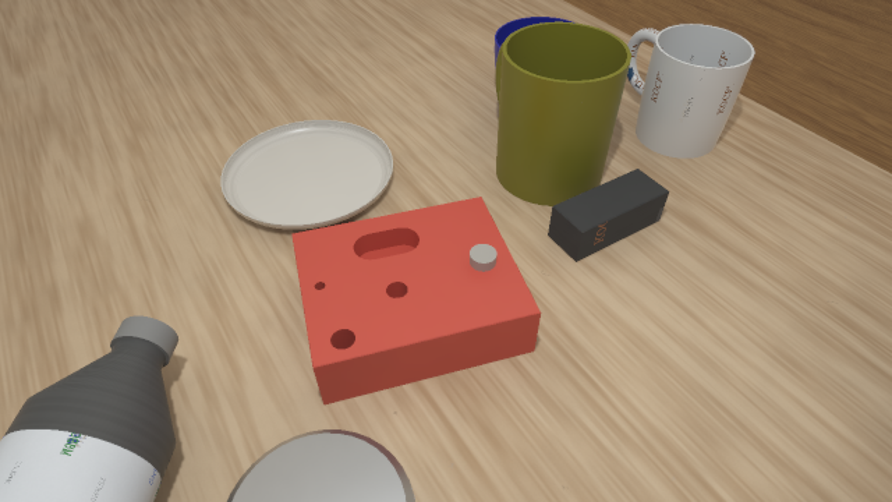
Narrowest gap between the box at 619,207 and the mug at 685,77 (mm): 65 millimetres
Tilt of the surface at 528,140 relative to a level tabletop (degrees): 89°
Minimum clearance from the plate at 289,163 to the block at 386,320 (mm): 32 millimetres
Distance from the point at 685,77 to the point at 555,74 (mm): 94 millimetres
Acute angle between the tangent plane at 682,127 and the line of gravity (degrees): 3°
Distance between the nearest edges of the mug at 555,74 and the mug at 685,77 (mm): 46 millimetres
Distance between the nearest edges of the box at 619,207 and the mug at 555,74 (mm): 16 millimetres
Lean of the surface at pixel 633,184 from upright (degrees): 90°
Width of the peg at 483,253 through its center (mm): 16 millimetres
